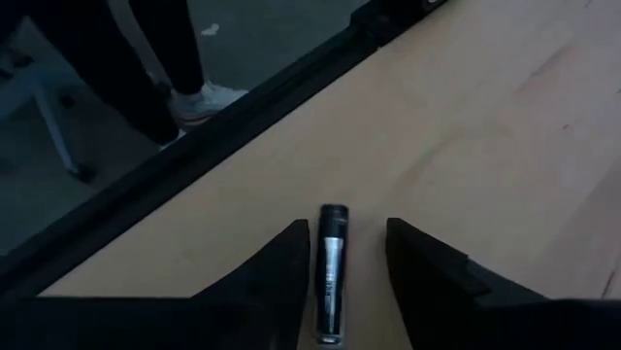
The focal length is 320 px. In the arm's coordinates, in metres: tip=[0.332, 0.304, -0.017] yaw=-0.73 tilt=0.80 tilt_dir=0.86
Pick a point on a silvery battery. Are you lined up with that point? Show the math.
Silvery battery: pixel (331, 267)
Going straight down, the gripper lands at: (343, 230)
Gap right in the image ≈ -0.004 m
Gap up in the image ≈ -0.015 m
Image right, in the arm's axes = (cos(yaw), sin(yaw)) = (cos(-0.73), sin(-0.73)) = (0.745, -0.667)
Image up, in the arm's axes = (-sin(yaw), cos(yaw)) = (0.667, 0.745)
Move = gap right × image right + gap up × image up = -0.004 × (0.745, -0.667) + (-0.015) × (0.667, 0.745) = (-0.013, -0.009) m
Target = tip + move = (0.332, 0.304) + (-0.013, -0.009) = (0.319, 0.295) m
Distance to move = √((-0.013)² + (-0.009)²) = 0.016 m
Lined up (within 0.02 m)? 0.016 < 0.02, so yes
